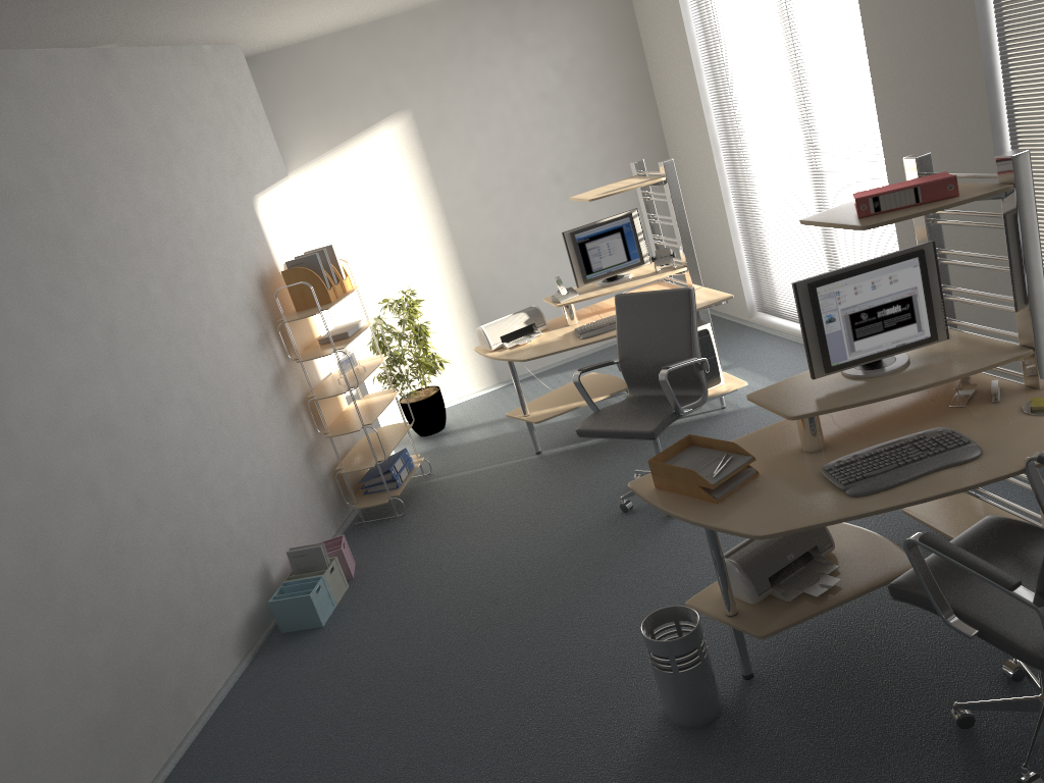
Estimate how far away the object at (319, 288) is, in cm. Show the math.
Opposite edges: (300, 266), (316, 308)
Actual size ≈ 26.8 cm
Apparent size = √((316 − 300)² + (308 − 266)²) = 45 px
Focal length ≈ 900 px
Distance from the camera = focal length × actual size / apparent size = 900 × 26.8 / 45 = 536.0 cm
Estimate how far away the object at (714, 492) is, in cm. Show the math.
Opposite edges: (654, 484), (757, 474)
Actual size ≈ 37.3 cm
Apparent size = √((757 − 654)² + (484 − 474)²) = 103 px
Distance from the camera = focal length × actual size / apparent size = 900 × 37.3 / 103 = 325.9 cm
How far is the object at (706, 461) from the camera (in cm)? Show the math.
Opposite edges: (649, 459), (754, 460)
Actual size ≈ 37.5 cm
Apparent size = √((754 − 649)² + (460 − 459)²) = 105 px
Distance from the camera = focal length × actual size / apparent size = 900 × 37.5 / 105 = 321.4 cm
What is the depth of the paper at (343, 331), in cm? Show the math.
Opposite edges: (317, 338), (361, 326)
Actual size ≈ 28.9 cm
Apparent size = √((361 − 317)² + (338 − 326)²) = 46 px
Distance from the camera = focal length × actual size / apparent size = 900 × 28.9 / 46 = 565.4 cm
